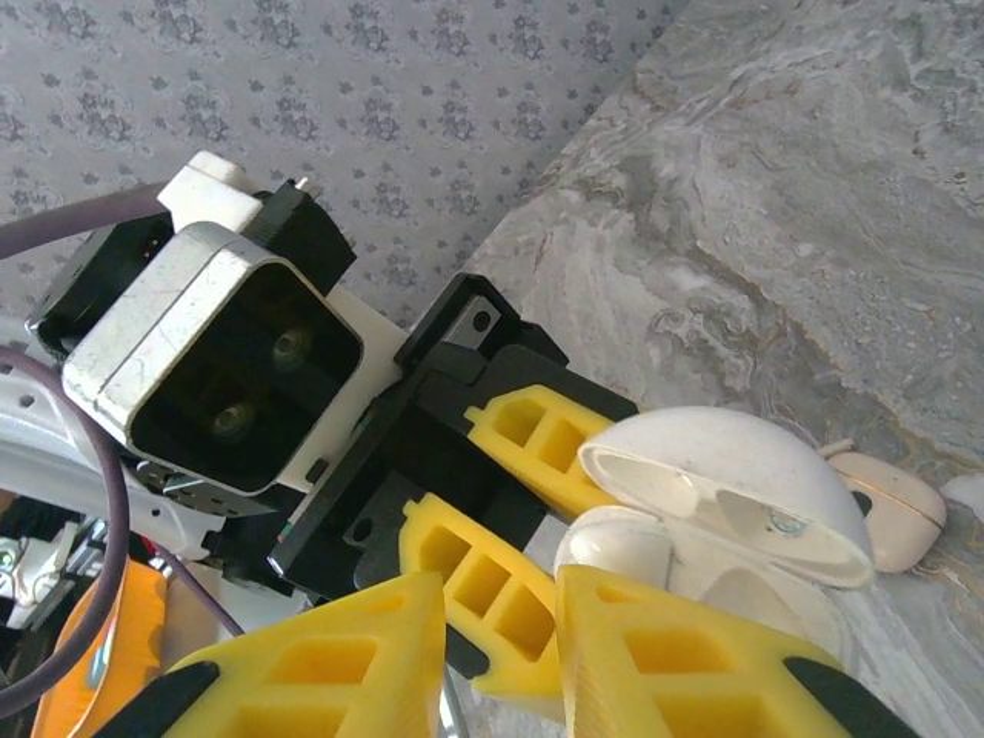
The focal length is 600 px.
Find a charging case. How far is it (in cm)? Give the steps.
Position in the image: (735, 521)
Edge pixels: (583, 467), (874, 569)
Size in pixels = sqrt((874 - 583)^2 + (569 - 467)^2) = 308 px
True size ≈ 4.7 cm
Depth = focal length * true size / size in pixels = 600 * 4.7 / 308 = 9.2 cm
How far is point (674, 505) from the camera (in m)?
0.10
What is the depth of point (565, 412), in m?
0.13
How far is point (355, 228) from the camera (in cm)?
69.2
